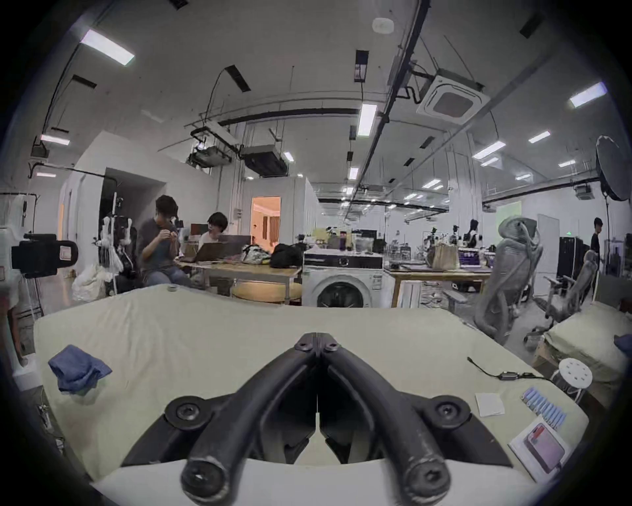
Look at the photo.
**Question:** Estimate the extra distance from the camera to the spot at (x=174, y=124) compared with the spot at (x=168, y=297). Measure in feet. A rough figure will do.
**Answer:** around 12 ft

